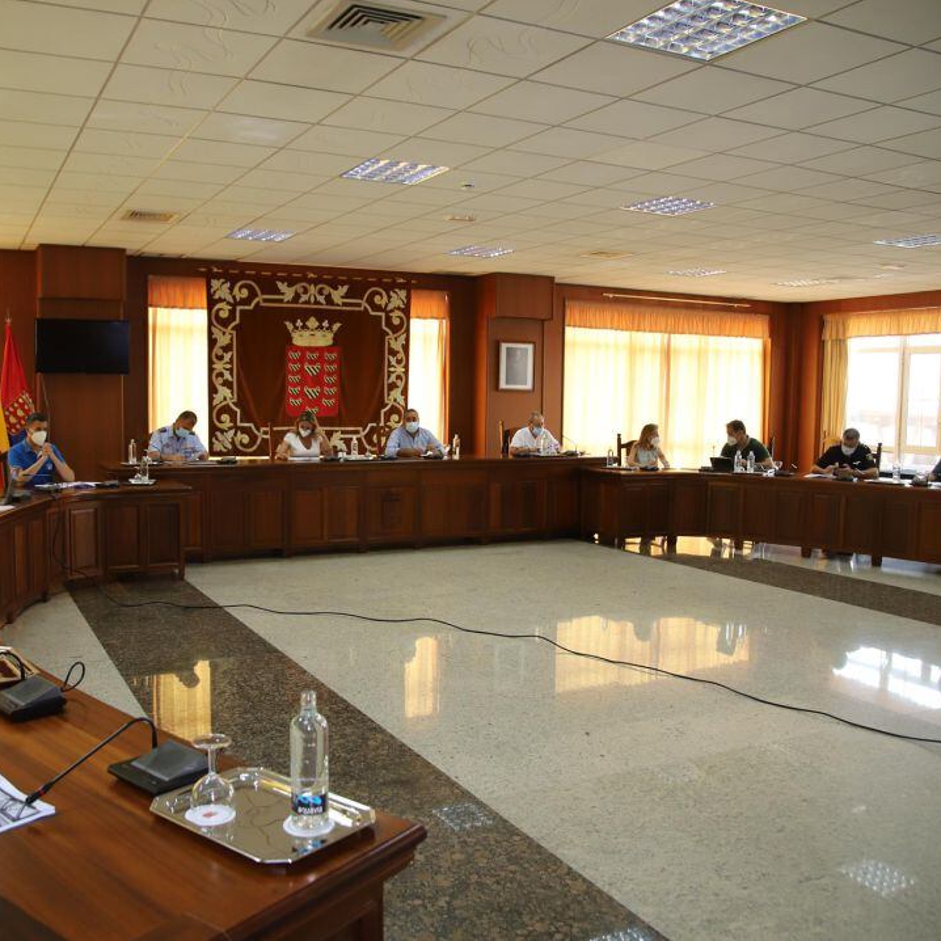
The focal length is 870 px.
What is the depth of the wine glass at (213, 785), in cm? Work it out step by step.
Endpoints: (205, 734), (212, 828)
Real size ≈ 18.1 cm
Size in pixels = √((212 - 205)² + (828 - 734)²) = 94 px
Distance from the camera = focal length · real size / size in pixels = 870 · 18.1 / 94 = 167.5 cm
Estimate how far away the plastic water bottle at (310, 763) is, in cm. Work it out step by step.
Endpoints: (307, 689), (307, 838)
Real size ≈ 28.7 cm
Size in pixels = 838 - 689 = 149 px
Distance from the camera = focal length · real size / size in pixels = 870 · 28.7 / 149 = 167.6 cm
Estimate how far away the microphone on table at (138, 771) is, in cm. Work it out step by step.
Endpoints: (44, 783), (207, 771)
Real size ≈ 33.6 cm
Size in pixels = √((207 - 44)² + (783 - 771)²) = 163 px
Distance from the camera = focal length · real size / size in pixels = 870 · 33.6 / 163 = 179.3 cm
